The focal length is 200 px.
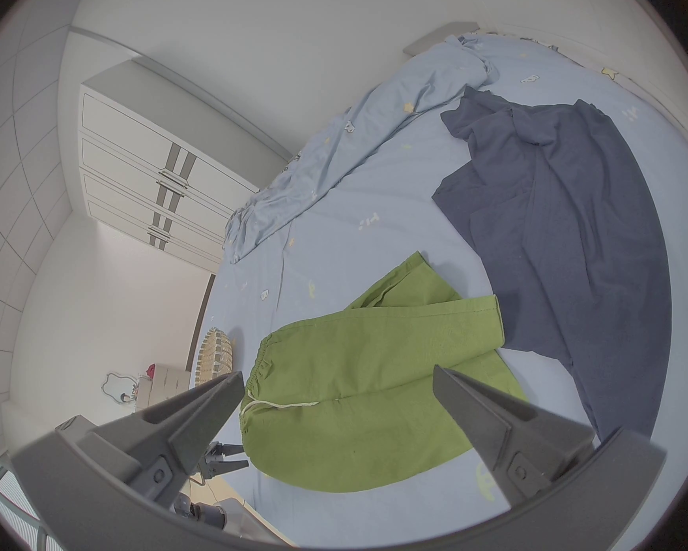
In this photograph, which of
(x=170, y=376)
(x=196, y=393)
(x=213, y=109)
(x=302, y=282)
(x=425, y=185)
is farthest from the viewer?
(x=170, y=376)

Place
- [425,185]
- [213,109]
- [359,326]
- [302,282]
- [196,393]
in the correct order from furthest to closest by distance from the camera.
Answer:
[213,109]
[302,282]
[425,185]
[359,326]
[196,393]

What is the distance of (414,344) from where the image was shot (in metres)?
0.240

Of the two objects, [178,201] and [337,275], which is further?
[178,201]

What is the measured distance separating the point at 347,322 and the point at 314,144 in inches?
28.22

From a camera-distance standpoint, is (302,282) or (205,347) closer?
(302,282)

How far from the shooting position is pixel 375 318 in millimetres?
296

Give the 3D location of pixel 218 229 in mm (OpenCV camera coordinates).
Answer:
(-1084, -399, 1554)

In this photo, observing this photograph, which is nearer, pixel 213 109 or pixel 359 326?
pixel 359 326

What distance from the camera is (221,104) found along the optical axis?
1.065m

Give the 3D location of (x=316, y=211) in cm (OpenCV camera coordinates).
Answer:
(-8.5, -19.6, 60.9)

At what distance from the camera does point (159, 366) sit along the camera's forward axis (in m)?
2.017

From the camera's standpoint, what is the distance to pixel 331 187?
59.5 cm

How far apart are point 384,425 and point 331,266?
32.4 cm

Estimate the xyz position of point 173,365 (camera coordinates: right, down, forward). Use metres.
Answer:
(-2.593, 1.390, 2.370)

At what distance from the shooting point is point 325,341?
1.137 ft

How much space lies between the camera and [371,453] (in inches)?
8.96

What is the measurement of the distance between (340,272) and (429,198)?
0.227 metres

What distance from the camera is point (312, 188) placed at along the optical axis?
62.9cm

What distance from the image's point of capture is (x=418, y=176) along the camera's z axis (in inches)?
15.07

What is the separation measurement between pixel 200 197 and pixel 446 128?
5.136 feet

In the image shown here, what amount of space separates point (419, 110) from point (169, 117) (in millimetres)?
1414

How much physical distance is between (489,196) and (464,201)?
40mm
